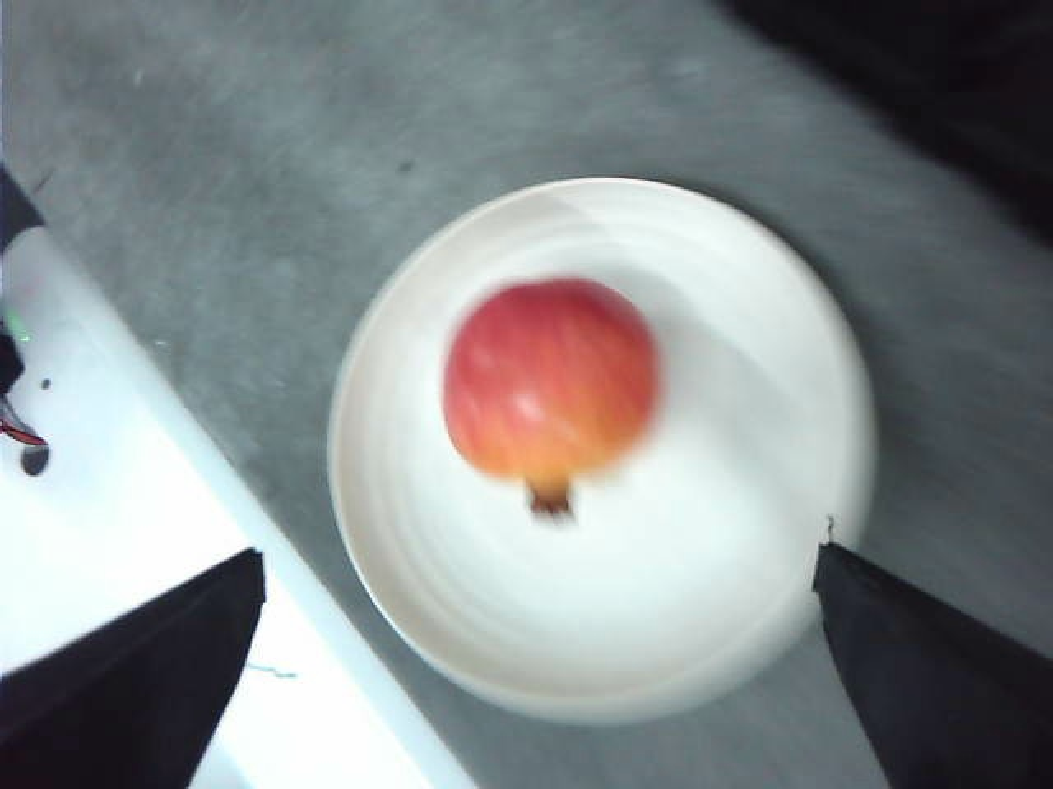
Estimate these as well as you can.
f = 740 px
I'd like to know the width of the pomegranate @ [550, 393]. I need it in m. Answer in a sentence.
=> The pomegranate @ [550, 393] has a width of 0.077 meters.
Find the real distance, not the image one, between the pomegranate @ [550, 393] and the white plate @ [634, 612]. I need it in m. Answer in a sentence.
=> From the pomegranate @ [550, 393] to the white plate @ [634, 612] it is 0.104 meters.
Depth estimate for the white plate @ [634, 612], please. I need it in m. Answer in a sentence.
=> The camera sees the white plate @ [634, 612] at a depth of 0.282 meters.
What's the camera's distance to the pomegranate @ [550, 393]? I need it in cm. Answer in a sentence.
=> The distance between the lens and the pomegranate @ [550, 393] is 22.9 centimeters.
